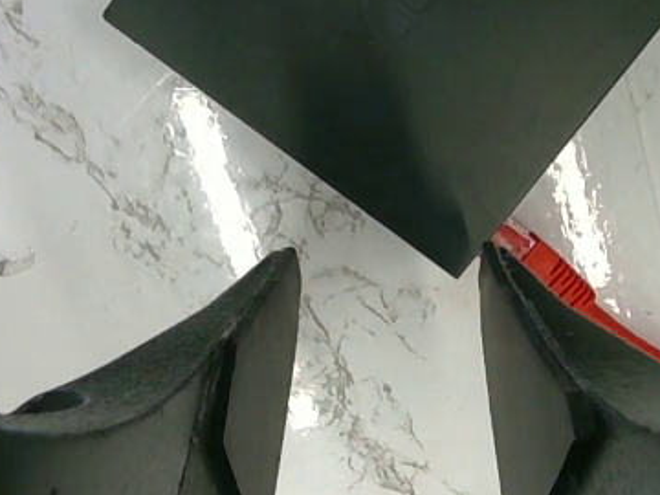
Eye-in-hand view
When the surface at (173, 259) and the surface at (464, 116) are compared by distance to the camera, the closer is the surface at (464, 116).
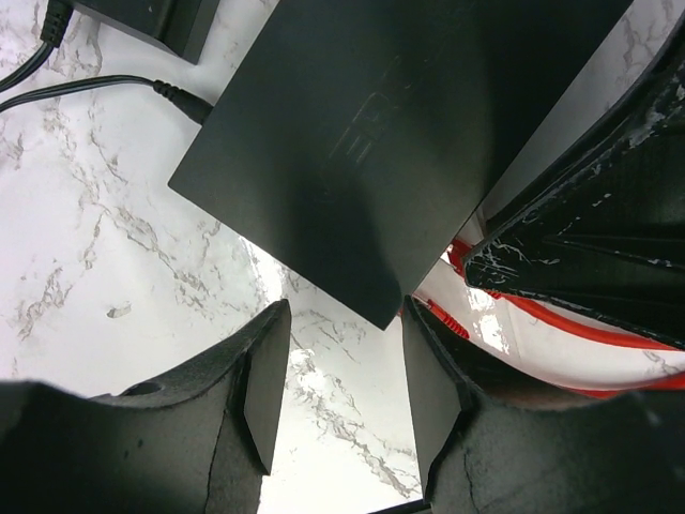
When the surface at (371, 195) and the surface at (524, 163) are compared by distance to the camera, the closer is the surface at (371, 195).
